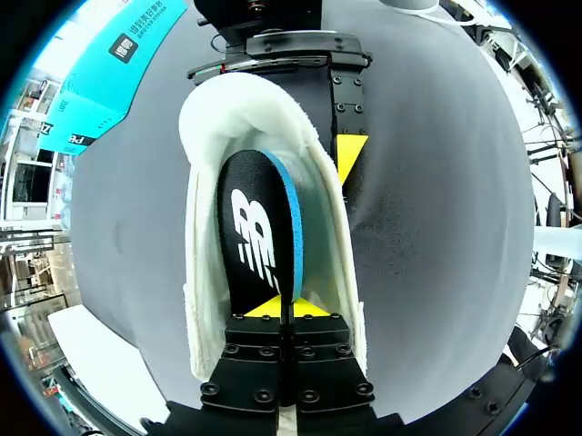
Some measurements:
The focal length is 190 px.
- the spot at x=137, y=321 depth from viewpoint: 197 mm
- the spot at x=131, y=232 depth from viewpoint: 190 mm
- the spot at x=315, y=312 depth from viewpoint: 91 mm
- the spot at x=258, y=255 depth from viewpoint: 111 mm
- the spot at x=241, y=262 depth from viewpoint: 118 mm
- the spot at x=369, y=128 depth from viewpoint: 148 mm
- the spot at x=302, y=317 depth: 86 mm
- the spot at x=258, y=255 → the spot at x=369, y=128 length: 143 mm
